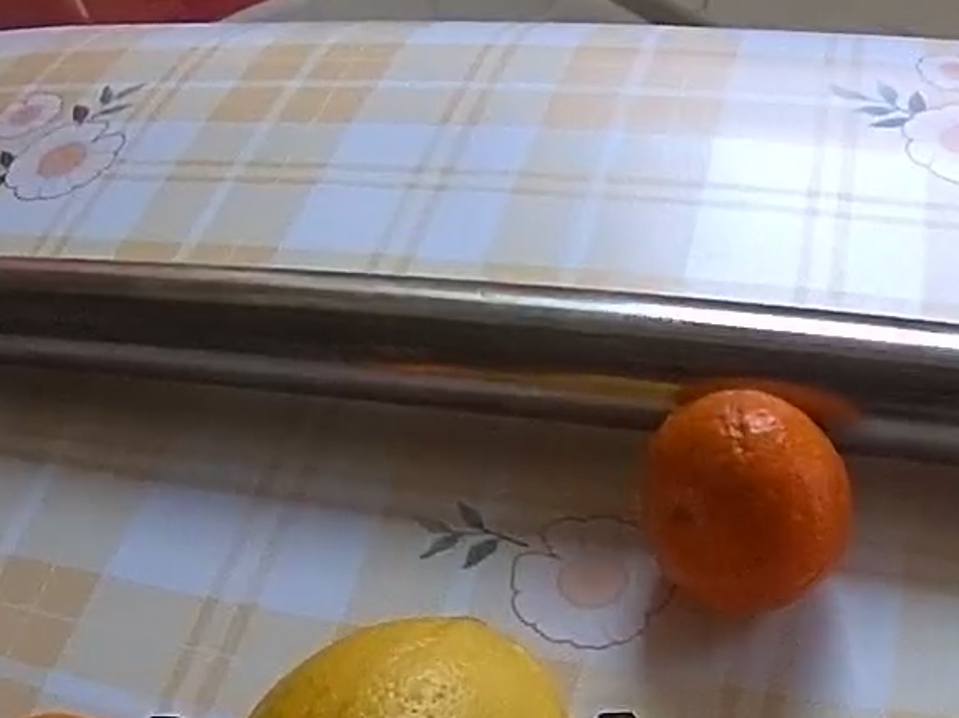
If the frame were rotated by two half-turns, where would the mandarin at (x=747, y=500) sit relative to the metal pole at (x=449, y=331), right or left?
right
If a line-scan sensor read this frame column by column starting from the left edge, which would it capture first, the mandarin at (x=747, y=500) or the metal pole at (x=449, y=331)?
the metal pole
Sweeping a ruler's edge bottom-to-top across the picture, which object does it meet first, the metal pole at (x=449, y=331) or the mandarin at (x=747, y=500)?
the mandarin
